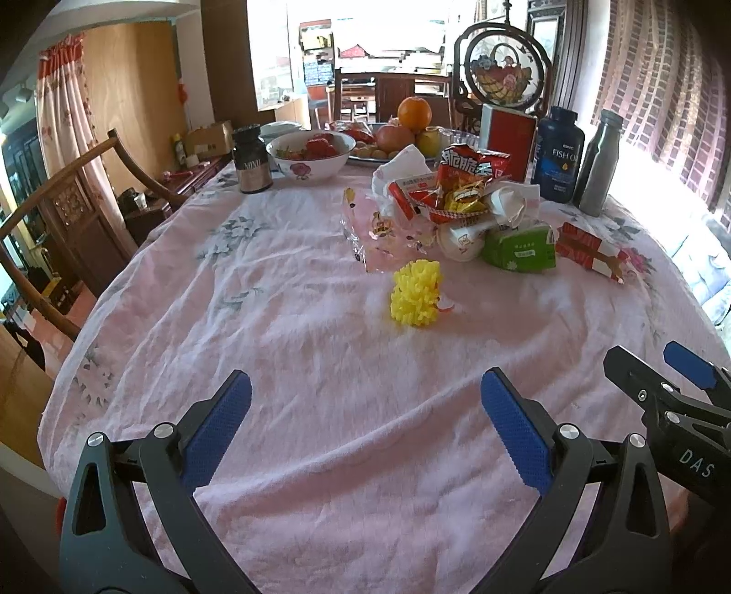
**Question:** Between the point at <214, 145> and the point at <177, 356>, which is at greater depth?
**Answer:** point at <214, 145>

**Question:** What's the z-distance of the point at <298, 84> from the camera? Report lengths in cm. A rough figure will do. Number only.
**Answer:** 272

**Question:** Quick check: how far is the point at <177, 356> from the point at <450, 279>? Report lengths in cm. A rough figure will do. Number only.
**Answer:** 27

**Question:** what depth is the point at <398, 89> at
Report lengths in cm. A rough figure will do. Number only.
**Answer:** 101

